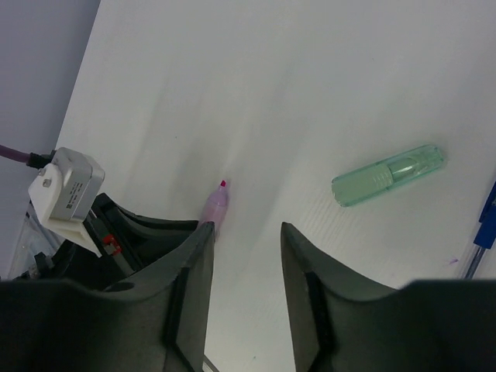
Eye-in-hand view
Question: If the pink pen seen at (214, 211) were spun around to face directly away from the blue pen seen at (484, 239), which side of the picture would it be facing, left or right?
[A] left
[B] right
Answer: A

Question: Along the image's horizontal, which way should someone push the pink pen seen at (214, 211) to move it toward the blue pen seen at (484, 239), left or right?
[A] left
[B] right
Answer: B

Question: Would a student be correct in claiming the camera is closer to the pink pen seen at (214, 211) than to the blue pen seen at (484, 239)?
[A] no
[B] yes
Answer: A

